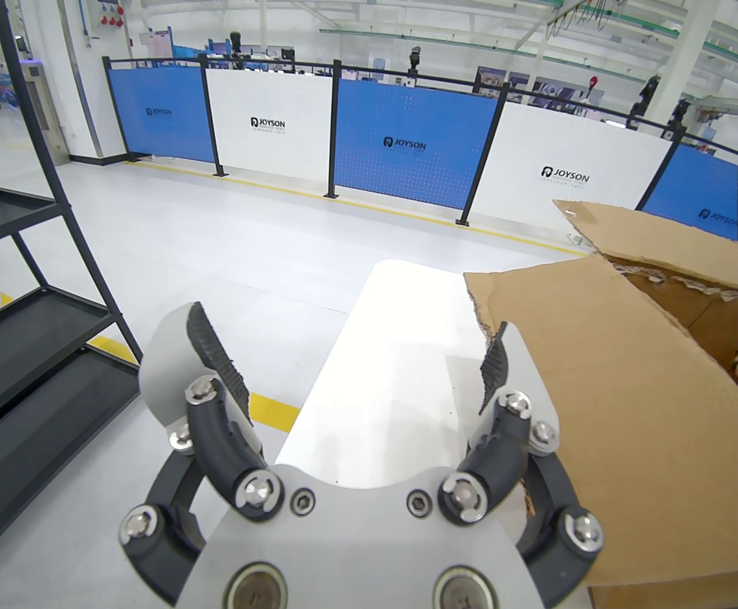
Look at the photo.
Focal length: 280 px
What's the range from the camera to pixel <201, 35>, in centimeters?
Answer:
Roughly 384.6 cm from the viewpoint.
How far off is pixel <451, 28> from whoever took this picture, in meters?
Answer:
It's roughly 3.471 m from the lens.
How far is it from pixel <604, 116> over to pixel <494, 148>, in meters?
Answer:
Just about 1.036 m.
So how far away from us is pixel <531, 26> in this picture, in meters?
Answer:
The depth is 3.344 m.
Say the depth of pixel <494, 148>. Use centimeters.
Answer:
Depth: 240.8 cm.
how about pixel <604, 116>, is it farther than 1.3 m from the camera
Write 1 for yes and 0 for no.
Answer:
1
